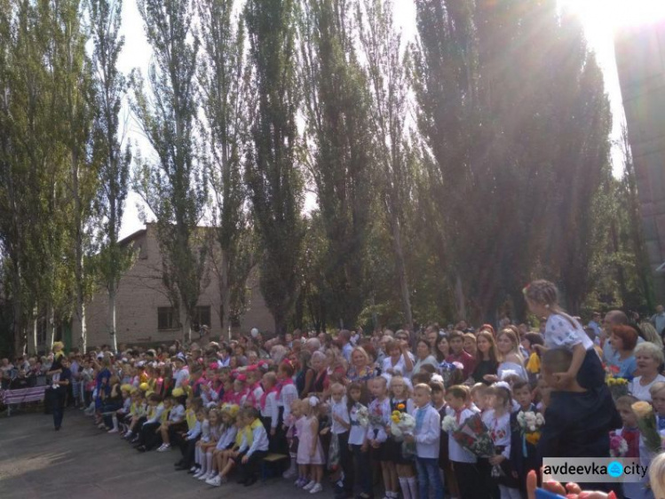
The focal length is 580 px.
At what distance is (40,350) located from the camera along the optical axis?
92.6 ft

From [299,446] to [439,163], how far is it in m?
10.8

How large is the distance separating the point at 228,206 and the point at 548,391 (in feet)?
51.0

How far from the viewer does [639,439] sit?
412cm

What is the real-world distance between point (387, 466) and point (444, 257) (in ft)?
49.7

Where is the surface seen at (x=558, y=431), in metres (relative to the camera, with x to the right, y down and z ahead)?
(1.28, 1.03, 3.27)

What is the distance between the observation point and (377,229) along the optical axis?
2073 cm

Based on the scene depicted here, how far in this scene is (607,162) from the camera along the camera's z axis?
17.6 metres

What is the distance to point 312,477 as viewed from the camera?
746 centimetres

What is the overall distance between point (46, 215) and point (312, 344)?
14360 mm

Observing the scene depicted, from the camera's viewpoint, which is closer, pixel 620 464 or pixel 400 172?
pixel 620 464

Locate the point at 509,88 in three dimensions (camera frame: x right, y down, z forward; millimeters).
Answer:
(4814, -4391, 15801)

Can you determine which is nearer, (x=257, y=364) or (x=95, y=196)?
(x=257, y=364)

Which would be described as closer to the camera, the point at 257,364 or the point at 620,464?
the point at 620,464

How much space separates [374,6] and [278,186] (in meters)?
8.21

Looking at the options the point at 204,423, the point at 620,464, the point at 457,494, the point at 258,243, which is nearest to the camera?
the point at 620,464

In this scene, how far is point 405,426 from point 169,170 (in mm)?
15291

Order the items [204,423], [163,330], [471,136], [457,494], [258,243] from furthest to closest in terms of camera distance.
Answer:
1. [163,330]
2. [258,243]
3. [471,136]
4. [204,423]
5. [457,494]

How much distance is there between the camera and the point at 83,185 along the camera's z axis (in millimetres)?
20460

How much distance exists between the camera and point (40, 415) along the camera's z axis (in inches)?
625

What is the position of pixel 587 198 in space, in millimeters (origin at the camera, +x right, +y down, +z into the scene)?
(7447, -1492, 16947)

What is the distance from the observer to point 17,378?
16522 millimetres

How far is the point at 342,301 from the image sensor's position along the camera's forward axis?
59.2 feet
